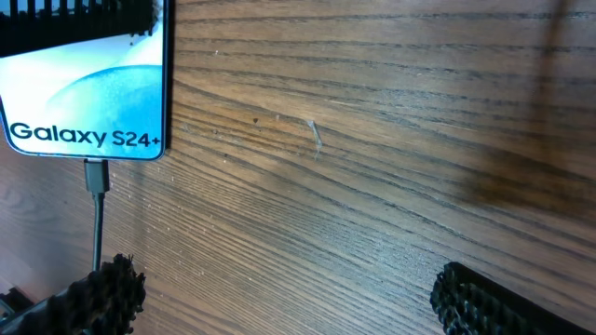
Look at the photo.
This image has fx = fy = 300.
Checking: how far is point (101, 65) from point (149, 47)? Answer in centimetres. Answer in JSON.
=> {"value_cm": 2.9}
Checking: how far is point (231, 46) from point (155, 250)? Answer in centimetres. Answer in JSON.
=> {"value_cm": 17.0}
Checking: how far is point (446, 245) from point (531, 111)? Answer in centimetres. Answer in JSON.
=> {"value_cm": 5.8}
Along the viewing direction, how far away is point (155, 250)? Answer in centimetres. Answer in JSON.
=> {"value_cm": 23.1}
Give the depth of point (101, 65) relative to the camera. Answer in centimetres. Answer in JSON.
=> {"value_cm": 16.1}
Going by depth from the camera, is point (531, 111) the nearer one relative to point (231, 46)? Answer in JSON.
=> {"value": true}
Which is the closer of the two, point (149, 47) or point (446, 245)? Answer in JSON.
=> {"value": "point (446, 245)"}
